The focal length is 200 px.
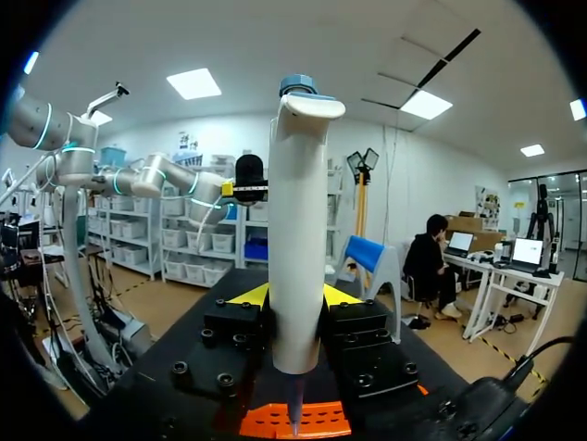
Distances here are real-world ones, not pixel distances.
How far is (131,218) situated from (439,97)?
5040mm

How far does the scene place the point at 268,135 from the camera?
2.714 metres

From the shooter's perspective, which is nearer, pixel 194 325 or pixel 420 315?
pixel 194 325

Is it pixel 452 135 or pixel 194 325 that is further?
pixel 452 135

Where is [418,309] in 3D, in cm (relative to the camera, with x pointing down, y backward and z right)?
(96.8, -161.1, 132.9)

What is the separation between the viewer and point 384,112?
92.10 inches

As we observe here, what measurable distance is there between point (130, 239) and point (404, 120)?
469.0 cm

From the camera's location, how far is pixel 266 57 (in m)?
1.472

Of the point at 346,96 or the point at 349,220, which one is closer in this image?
the point at 346,96

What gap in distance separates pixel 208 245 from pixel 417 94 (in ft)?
10.694

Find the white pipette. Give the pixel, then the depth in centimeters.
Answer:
(297, 249), 8.0 centimeters

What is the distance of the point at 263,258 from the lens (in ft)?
7.133

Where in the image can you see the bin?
(320,422)

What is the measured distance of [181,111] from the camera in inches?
97.52

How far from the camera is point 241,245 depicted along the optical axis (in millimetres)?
2223

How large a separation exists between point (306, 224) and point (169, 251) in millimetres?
3060

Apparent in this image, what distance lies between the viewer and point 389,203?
2757 millimetres

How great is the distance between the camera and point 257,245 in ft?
7.624

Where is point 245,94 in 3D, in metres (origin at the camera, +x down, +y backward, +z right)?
(-1.710, -2.223, -0.662)
